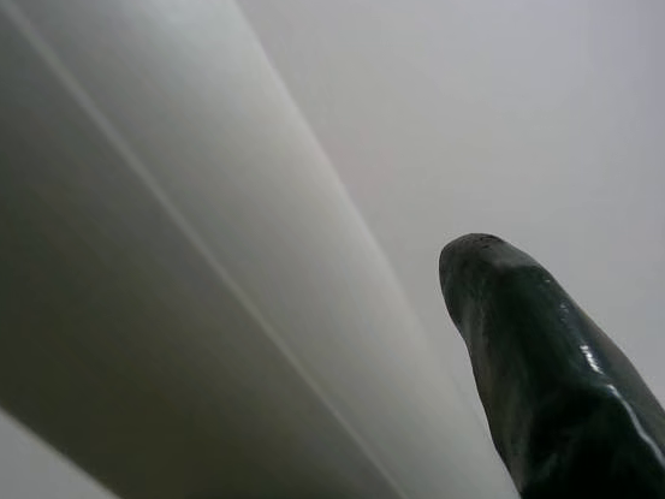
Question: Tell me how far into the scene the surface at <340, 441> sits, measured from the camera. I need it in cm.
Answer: 7.9

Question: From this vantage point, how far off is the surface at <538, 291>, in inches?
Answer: 3.0

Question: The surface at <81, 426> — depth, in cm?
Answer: 6.8

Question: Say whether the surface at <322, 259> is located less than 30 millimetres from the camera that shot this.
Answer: No.

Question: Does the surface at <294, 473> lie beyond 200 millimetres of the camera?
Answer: No.

